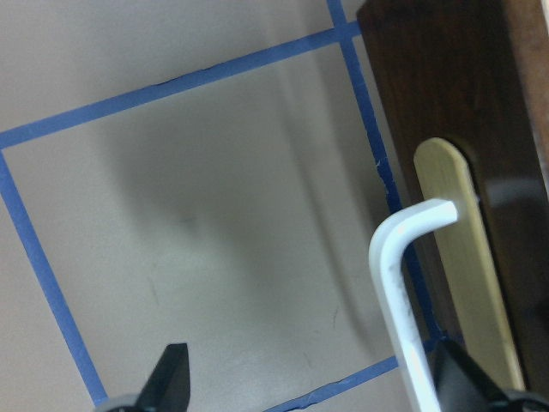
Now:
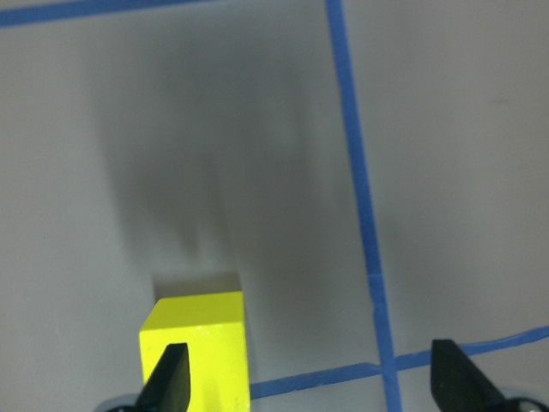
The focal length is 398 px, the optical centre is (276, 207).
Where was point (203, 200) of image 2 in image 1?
out of view
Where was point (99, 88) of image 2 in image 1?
out of view
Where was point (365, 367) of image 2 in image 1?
out of view
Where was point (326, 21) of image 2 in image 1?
out of view
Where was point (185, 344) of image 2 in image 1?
on the gripper
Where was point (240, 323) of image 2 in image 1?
out of view
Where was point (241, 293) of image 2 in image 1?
out of view
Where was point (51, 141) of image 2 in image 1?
out of view
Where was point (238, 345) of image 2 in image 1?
out of view
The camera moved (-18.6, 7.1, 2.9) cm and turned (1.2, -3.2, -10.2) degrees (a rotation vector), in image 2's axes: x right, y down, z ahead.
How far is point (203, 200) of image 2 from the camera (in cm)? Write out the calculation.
In image 1: out of view, so can't triangulate
Depth: about 23.3 cm
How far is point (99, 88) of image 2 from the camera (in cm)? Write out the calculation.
In image 1: out of view, so can't triangulate
Depth: about 22.2 cm
